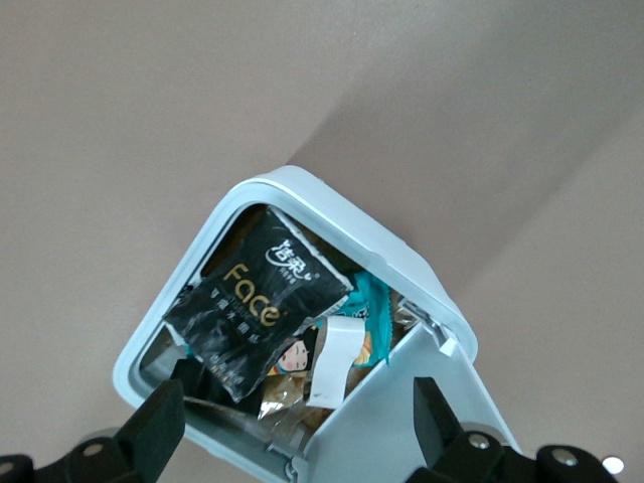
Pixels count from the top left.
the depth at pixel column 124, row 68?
Roughly 278mm.
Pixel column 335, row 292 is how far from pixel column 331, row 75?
Somewhere around 165mm.
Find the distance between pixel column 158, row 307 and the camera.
Close to 192mm.
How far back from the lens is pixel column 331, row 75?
271mm from the camera.
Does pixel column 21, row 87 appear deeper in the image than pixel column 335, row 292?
yes
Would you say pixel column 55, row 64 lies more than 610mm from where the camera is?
no
